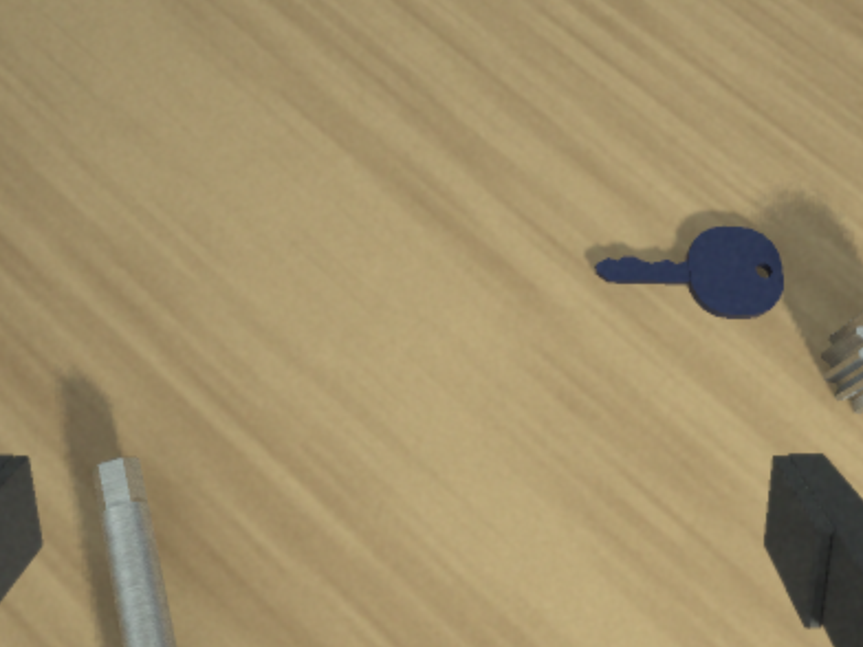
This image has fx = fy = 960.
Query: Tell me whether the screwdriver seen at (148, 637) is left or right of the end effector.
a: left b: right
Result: a: left
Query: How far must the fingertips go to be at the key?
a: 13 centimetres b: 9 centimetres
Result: a: 13 centimetres
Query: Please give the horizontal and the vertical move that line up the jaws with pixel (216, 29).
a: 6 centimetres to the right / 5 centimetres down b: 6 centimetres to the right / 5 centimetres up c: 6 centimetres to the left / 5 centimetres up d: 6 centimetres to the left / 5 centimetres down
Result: c: 6 centimetres to the left / 5 centimetres up
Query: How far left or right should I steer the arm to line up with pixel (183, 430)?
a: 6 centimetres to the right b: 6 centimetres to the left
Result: b: 6 centimetres to the left
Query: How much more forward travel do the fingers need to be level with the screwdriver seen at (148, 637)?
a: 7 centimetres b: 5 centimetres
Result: b: 5 centimetres
